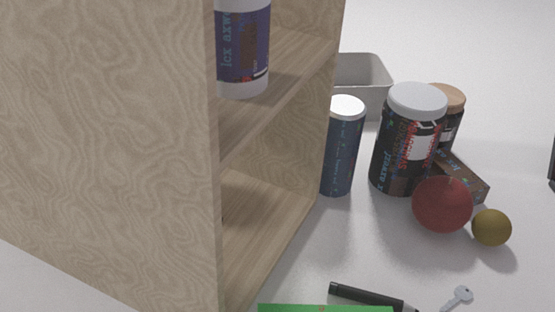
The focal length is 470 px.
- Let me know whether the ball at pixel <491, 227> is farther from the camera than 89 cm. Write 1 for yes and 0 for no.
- 0
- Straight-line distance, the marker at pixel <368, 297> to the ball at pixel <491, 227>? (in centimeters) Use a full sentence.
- The 3D distance between the marker at pixel <368, 297> and the ball at pixel <491, 227> comes to 17.5 cm.
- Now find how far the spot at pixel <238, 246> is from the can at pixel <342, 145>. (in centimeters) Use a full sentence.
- As the crow flies, the can at pixel <342, 145> to the spot at pixel <238, 246> is 17.2 cm.
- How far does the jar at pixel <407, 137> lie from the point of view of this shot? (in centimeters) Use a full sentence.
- The depth at the jar at pixel <407, 137> is 57.1 cm.
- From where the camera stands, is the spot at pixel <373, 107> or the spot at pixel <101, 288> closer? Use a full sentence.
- Between the spot at pixel <373, 107> and the spot at pixel <101, 288>, the one that comes first in depth is the spot at pixel <101, 288>.
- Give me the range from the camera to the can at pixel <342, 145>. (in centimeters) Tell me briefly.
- The can at pixel <342, 145> sits 57.0 cm from the camera.
